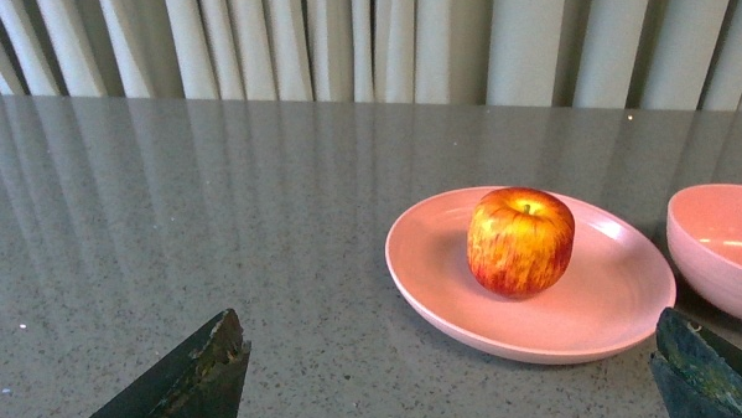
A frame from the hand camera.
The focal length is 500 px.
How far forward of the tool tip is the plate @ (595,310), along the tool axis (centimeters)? 17.2 cm
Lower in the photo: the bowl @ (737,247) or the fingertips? the fingertips
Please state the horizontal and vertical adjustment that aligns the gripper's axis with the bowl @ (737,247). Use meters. right 0.258 m, then down 0.146 m
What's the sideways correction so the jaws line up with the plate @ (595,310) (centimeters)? right 12.3 cm
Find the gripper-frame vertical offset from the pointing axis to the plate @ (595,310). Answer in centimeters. down 15.0 cm
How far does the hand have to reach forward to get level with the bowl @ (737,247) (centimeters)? 24.0 cm
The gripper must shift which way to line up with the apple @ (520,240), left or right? right
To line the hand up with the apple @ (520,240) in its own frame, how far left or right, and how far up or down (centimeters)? right 6.7 cm, then down 9.5 cm
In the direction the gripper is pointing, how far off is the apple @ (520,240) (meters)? 0.174 m
